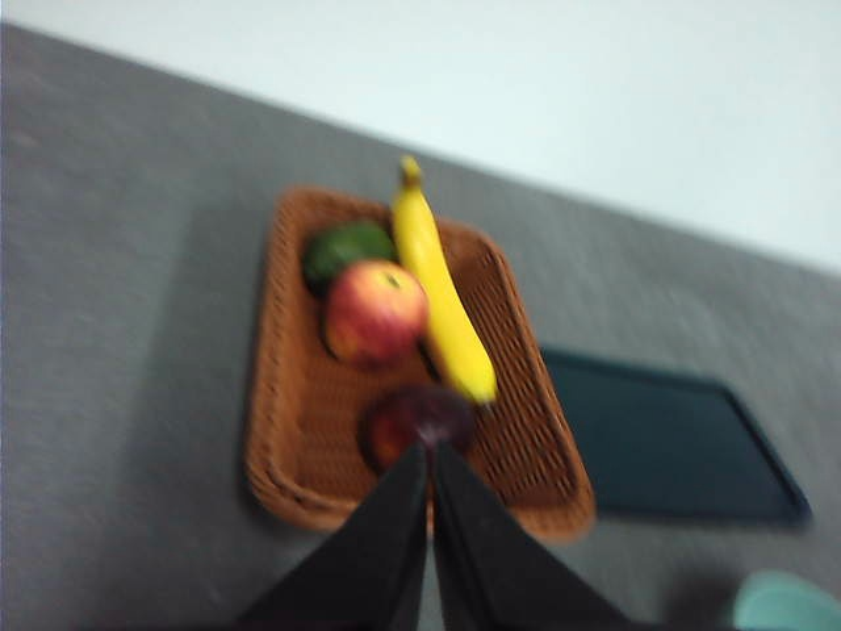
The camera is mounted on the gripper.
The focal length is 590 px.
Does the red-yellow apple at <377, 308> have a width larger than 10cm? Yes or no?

No

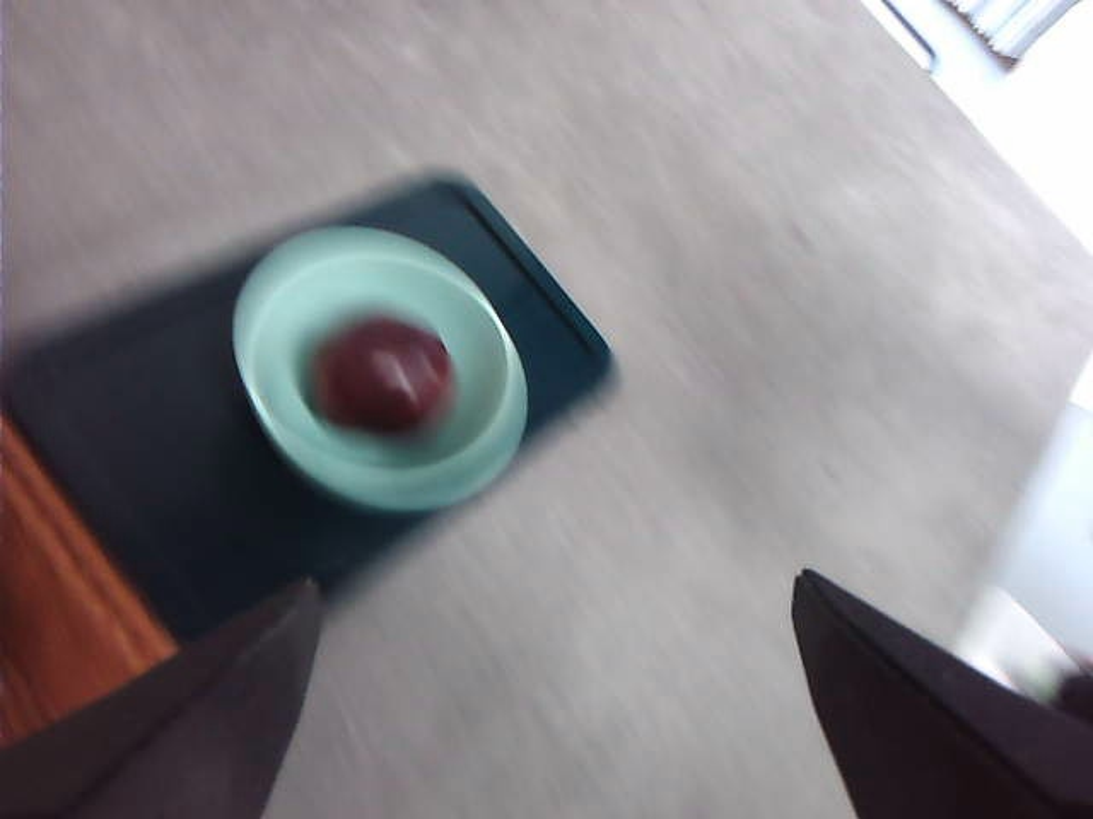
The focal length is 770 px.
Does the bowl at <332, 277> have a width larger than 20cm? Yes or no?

No

